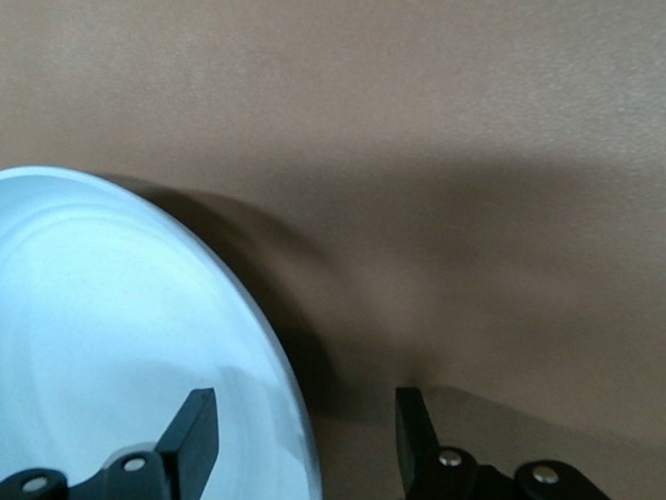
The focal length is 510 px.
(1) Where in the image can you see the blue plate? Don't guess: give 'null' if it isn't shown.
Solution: <75, 329>
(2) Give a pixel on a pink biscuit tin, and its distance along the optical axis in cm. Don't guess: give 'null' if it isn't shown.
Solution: null
